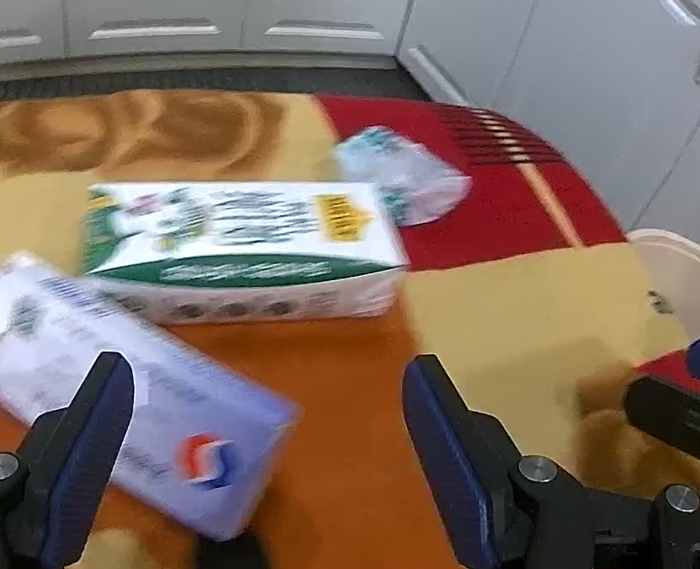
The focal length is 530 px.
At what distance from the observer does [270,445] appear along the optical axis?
143 mm

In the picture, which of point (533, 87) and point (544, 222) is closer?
point (544, 222)

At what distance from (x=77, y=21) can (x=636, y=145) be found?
1.228m

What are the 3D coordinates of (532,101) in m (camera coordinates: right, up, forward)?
(0.388, 0.363, 1.003)

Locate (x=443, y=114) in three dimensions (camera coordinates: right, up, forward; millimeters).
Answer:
(69, 118, 360)

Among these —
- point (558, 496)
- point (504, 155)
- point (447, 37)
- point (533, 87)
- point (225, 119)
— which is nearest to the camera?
point (558, 496)

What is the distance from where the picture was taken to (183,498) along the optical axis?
0.476 ft

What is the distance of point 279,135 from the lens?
29.6 cm

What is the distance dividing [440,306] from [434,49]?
1221mm

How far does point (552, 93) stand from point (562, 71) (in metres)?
0.051

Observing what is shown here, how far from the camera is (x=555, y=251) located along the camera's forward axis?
289 mm

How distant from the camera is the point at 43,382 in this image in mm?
149

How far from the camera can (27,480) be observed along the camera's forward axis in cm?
6.9

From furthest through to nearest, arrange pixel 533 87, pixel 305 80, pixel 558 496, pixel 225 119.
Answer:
pixel 305 80
pixel 533 87
pixel 225 119
pixel 558 496

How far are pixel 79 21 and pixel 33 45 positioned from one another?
0.134m

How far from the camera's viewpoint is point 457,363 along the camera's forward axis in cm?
22.4

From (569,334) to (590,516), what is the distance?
0.639ft

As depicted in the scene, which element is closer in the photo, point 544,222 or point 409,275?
point 409,275

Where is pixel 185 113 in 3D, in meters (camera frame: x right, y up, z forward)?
(-0.096, 0.101, 0.291)

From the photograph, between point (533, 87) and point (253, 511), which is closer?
point (253, 511)

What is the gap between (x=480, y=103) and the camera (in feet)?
3.803

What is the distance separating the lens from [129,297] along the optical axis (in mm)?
176

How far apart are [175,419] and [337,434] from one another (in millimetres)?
66
